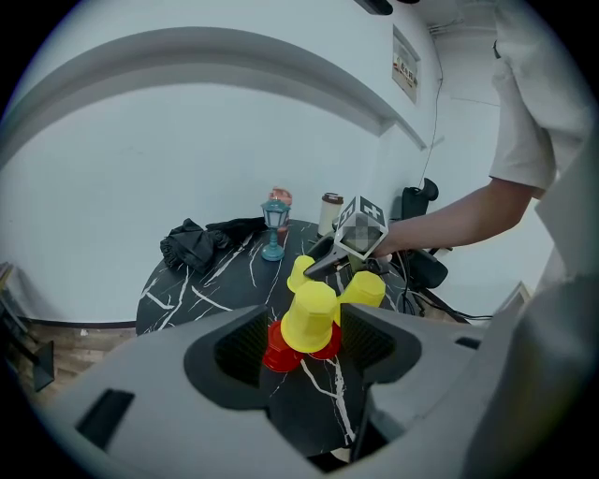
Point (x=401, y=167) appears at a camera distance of ninety-nine centimetres.
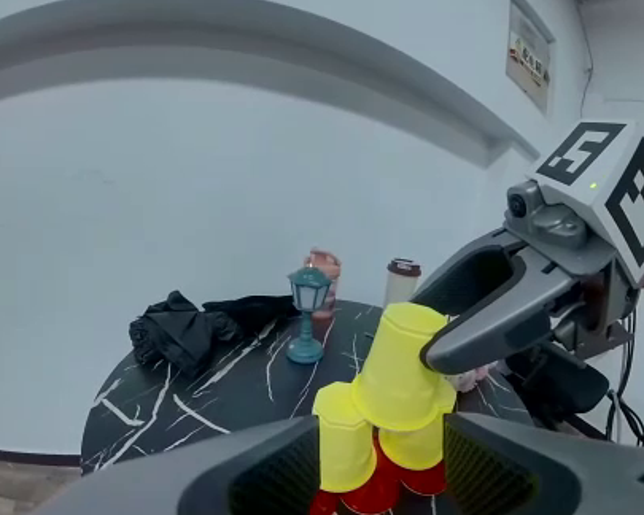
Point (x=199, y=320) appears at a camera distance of forty-five centimetres.
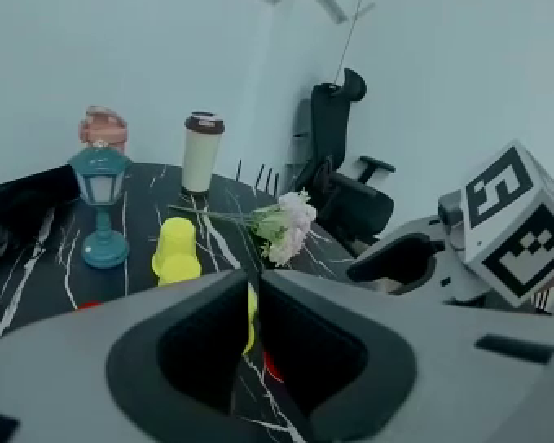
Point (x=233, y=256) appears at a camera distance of forty-five centimetres.
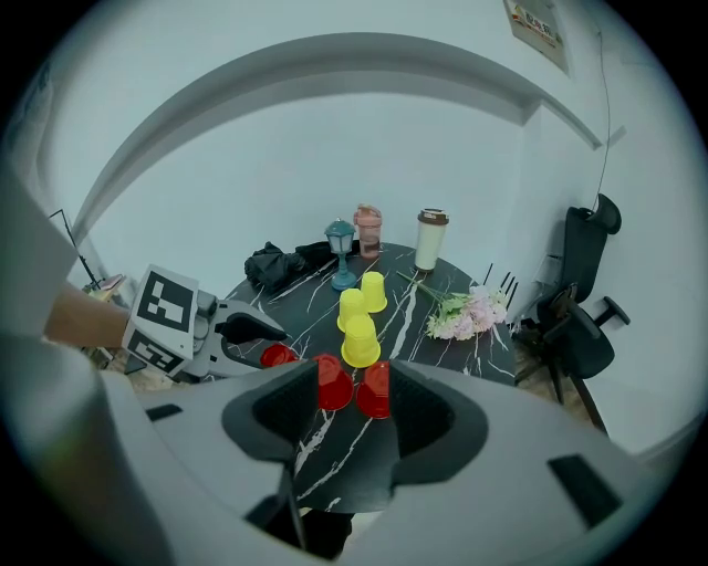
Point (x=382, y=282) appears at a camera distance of thirty-seven centimetres.
